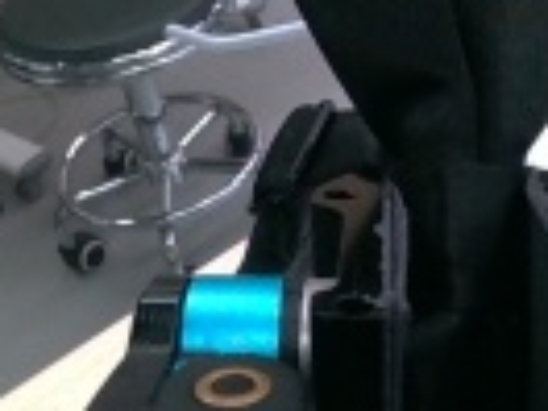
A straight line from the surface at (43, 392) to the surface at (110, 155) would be 3.7 feet long.
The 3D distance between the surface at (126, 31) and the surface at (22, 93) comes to 2.7 feet.
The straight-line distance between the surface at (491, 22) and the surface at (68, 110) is 5.8 feet.
